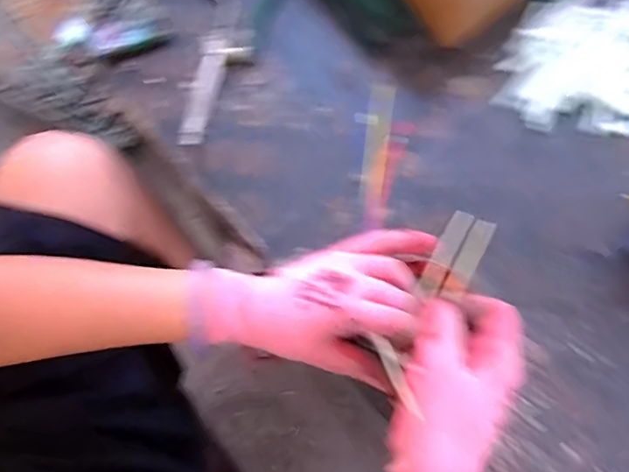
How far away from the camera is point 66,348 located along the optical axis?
1.181 feet

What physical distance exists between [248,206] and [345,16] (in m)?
0.203

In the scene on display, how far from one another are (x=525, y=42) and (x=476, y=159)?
0.129 metres

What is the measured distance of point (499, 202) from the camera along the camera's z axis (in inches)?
17.17

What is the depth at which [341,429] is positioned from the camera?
0.881m

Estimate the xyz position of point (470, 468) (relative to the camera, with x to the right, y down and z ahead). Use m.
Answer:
(0.083, 0.124, 0.271)

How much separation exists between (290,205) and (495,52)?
24.3 centimetres

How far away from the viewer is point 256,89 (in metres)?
0.455

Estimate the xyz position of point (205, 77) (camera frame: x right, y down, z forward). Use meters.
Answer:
(-0.098, -0.142, 0.453)

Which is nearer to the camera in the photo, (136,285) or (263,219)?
(136,285)

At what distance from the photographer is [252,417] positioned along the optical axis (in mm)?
904

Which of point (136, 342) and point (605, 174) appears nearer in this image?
point (136, 342)

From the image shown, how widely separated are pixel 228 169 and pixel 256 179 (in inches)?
1.01

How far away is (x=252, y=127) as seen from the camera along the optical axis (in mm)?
448

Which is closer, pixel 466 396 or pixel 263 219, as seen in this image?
pixel 466 396

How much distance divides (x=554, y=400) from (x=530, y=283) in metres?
0.092

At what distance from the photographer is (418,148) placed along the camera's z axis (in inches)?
17.03

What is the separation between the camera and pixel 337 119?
1.476 ft

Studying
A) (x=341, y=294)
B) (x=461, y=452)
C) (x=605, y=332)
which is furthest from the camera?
(x=605, y=332)

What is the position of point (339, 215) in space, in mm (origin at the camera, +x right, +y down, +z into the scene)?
(21, -17, 422)

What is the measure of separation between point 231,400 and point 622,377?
680 mm

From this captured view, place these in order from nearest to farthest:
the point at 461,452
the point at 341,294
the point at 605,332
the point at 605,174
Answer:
the point at 461,452, the point at 341,294, the point at 605,332, the point at 605,174

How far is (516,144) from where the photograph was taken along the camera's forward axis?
17.65 inches
